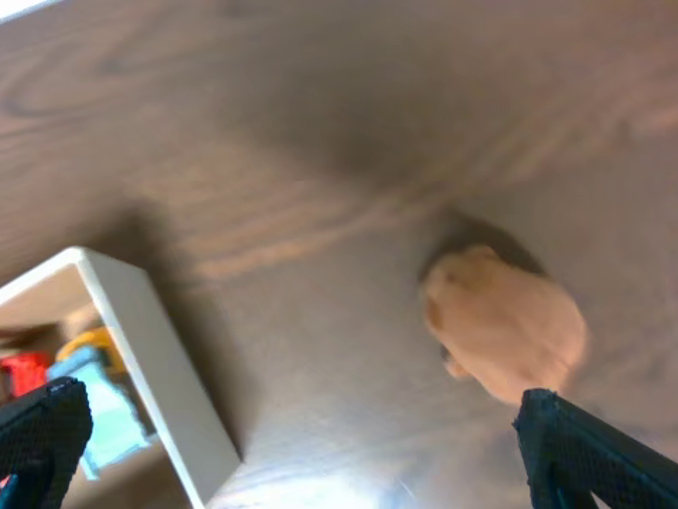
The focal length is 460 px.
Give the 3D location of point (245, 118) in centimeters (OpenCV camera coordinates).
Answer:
(-8.7, -12.5, 41.4)

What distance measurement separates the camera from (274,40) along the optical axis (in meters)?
0.428

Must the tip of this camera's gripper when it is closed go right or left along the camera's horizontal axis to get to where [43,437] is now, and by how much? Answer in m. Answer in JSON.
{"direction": "left", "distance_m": 0.045}

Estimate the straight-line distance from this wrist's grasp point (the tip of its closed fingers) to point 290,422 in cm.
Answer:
28.6

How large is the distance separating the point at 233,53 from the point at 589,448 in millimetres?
438

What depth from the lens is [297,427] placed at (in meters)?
0.361

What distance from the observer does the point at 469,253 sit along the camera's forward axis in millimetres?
330

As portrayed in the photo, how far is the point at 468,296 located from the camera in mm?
306

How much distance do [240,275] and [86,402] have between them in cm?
29.2

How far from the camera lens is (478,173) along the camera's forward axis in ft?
1.300

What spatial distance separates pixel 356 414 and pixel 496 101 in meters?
0.290

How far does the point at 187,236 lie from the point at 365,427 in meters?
0.217

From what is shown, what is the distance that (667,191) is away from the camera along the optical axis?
388 mm

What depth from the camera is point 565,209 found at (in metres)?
0.388

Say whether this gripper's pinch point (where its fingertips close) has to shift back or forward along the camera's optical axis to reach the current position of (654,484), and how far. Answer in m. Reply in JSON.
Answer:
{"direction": "back", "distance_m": 0.031}

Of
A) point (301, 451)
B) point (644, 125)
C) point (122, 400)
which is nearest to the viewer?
point (122, 400)

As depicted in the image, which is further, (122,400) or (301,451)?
(301,451)

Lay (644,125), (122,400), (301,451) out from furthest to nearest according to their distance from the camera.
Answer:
(644,125) > (301,451) > (122,400)

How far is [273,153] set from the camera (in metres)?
0.406

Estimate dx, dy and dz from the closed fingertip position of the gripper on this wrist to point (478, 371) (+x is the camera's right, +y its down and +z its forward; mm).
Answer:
(100, 43, 218)

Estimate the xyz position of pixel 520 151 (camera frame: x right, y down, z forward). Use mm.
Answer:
(152, -86, 399)

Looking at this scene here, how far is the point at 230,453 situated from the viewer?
34.7 centimetres

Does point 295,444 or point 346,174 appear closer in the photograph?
point 295,444

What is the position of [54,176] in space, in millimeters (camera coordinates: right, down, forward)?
(-269, -74, 409)

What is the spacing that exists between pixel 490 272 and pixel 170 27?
374 millimetres

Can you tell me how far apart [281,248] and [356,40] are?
20.7 centimetres

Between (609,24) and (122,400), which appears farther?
(609,24)
